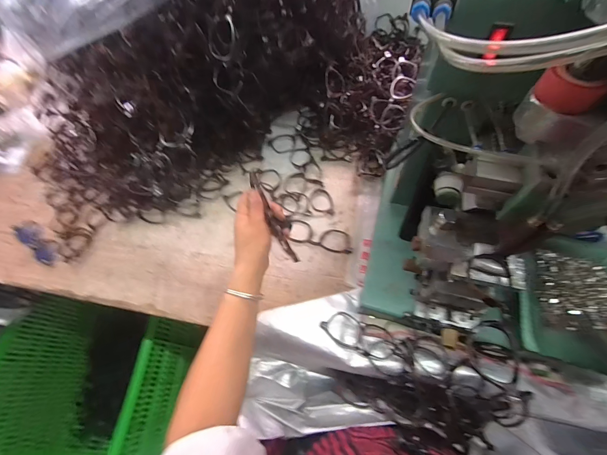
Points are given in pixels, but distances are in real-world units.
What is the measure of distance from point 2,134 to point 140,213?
24.74 inches

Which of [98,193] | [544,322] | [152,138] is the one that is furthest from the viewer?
[98,193]

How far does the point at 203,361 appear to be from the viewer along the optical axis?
0.368 metres

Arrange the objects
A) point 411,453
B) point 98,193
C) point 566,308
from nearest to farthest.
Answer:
point 411,453, point 566,308, point 98,193

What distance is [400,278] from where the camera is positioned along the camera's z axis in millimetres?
471

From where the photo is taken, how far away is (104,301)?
57.5 centimetres

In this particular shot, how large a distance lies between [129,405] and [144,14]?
104.0cm

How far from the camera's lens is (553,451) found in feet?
2.117

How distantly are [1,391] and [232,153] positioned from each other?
130.9cm

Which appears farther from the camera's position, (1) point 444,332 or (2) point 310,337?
(2) point 310,337

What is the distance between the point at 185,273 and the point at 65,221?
35.3 cm

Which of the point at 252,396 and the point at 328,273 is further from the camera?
the point at 328,273

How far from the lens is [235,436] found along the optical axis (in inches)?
11.38

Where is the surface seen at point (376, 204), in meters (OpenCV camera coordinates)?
(0.167, -0.052, 0.646)

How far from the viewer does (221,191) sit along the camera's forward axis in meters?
0.675

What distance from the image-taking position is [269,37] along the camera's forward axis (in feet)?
1.655

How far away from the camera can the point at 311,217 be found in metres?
0.635

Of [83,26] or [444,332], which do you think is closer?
[444,332]

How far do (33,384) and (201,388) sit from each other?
1388 mm

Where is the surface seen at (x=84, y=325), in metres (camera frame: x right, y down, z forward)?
(-1.150, 0.516, 1.485)

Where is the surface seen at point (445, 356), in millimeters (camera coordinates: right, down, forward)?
(222, 202, 441)

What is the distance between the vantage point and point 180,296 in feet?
1.842

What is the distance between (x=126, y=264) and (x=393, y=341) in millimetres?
557
